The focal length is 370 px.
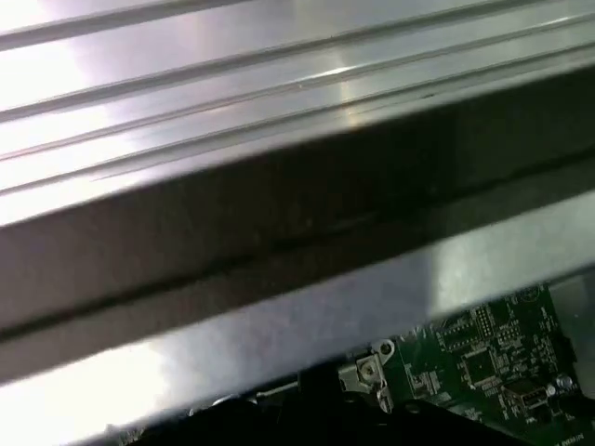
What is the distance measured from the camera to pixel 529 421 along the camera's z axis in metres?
0.189

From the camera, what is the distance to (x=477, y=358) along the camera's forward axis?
0.189 meters

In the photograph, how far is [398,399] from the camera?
0.594 ft

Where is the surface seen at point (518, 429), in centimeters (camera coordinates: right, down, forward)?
(11.5, 10.5, 18.8)

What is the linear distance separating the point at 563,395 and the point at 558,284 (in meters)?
0.060

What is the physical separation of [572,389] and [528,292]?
5.6 cm

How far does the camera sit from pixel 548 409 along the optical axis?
0.626ft

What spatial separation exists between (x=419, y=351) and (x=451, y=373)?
0.020 metres

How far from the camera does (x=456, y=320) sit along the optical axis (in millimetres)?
189

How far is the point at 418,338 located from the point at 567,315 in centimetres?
9.8

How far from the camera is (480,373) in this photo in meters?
0.188

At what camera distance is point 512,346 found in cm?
19.1

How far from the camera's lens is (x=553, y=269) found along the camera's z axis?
9.5 cm

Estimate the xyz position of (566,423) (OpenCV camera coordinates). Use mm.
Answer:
(142, 103, 192)

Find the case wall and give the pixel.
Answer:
[279,233]
